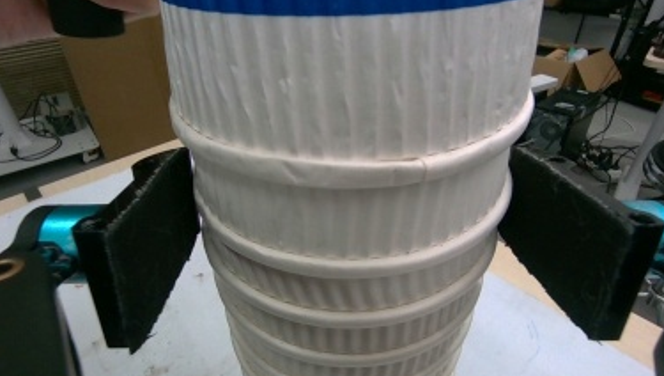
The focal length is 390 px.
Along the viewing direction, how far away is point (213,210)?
6.9 centimetres
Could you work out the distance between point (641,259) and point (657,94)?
309.4 centimetres
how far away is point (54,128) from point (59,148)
16.6 centimetres
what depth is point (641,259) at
6.9 centimetres
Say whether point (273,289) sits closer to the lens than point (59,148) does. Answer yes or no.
Yes
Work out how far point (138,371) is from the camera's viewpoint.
33.9 centimetres
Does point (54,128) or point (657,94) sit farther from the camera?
Point (657,94)
